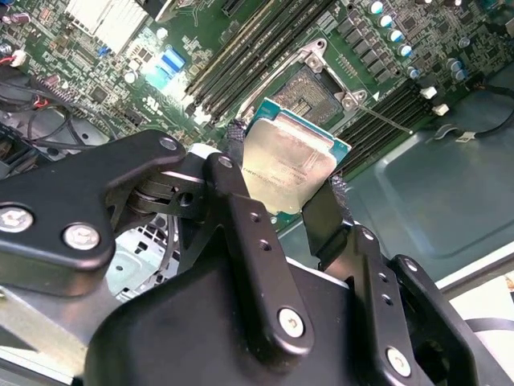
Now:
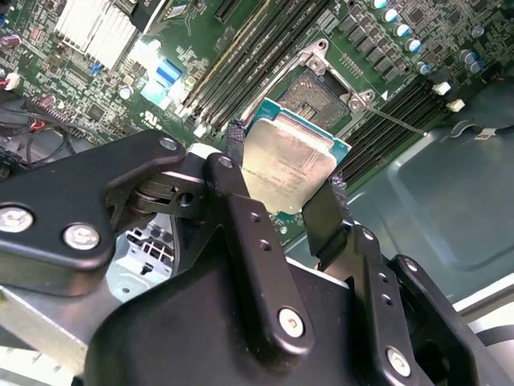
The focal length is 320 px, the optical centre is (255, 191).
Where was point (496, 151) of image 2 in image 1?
[475, 153]
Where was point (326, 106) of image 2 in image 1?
[321, 103]
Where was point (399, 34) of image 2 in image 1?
[392, 39]
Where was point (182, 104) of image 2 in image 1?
[185, 91]
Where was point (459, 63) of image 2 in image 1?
[446, 70]
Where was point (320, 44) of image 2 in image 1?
[319, 43]
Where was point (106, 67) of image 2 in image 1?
[113, 51]
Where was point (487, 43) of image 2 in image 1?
[471, 53]
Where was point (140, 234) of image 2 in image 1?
hidden
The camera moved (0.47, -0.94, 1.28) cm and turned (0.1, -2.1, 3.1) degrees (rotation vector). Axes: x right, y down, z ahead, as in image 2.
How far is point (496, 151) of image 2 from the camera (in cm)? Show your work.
In image 1: (475, 153)
Lens distortion: small
With the camera's turn undone = (475, 153) rotated by (-0.1, 2.1, -3.1) degrees = (490, 140)
Disparity in y = 140 − 151 = -11 px
Pixels from centre = 140 − 191 = -51 px
Depth = (focal length × move down − pixels from centre × move ahead) / disparity = (320 × (-0.94) − (-51) × 1.28) / (-11) = (-300.8 − (-65.28)) / (-11) = -235.52 / (-11) = 21.4 cm
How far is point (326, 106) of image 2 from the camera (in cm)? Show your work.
In image 1: (321, 103)
Lens distortion: small
With the camera's turn undone = (321, 103) rotated by (-0.1, 2.1, -3.1) degrees = (328, 99)
Disparity in y = 99 − 106 = -7 px, too small to triangulate
Depth by eye ≈ 25.8 cm
